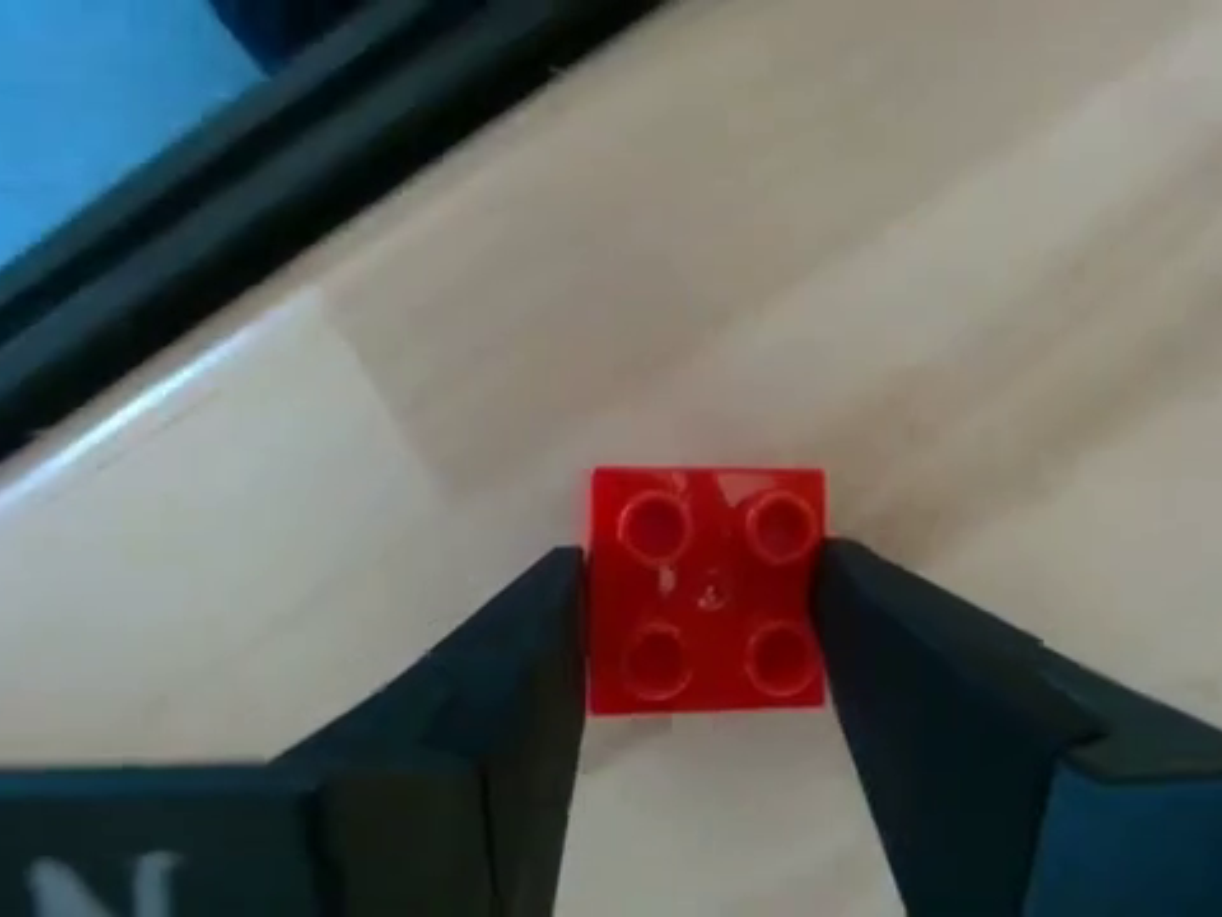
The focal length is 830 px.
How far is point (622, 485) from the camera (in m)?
0.10
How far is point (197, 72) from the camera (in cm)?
12.9
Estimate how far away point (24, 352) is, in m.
0.13
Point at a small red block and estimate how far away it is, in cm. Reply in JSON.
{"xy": [706, 587], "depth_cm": 10.3}
